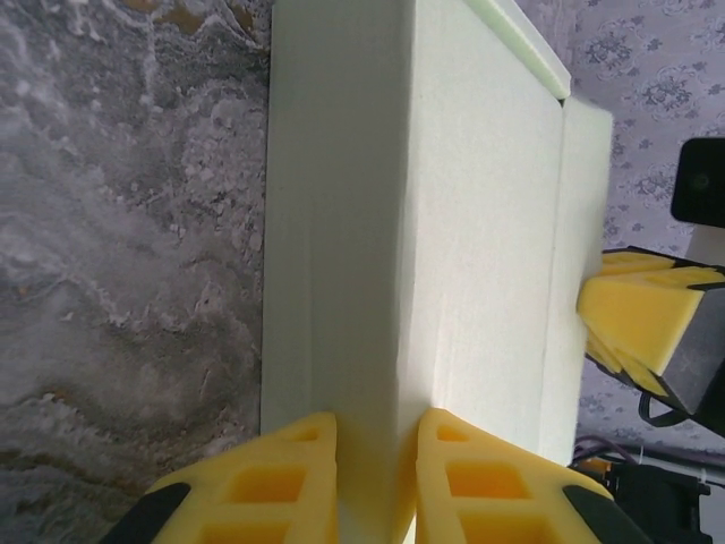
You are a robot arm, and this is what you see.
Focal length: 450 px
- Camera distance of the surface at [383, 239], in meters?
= 0.078
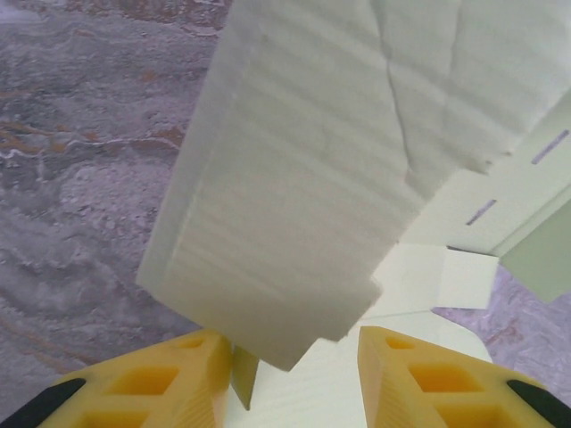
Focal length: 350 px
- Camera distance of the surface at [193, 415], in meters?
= 0.062
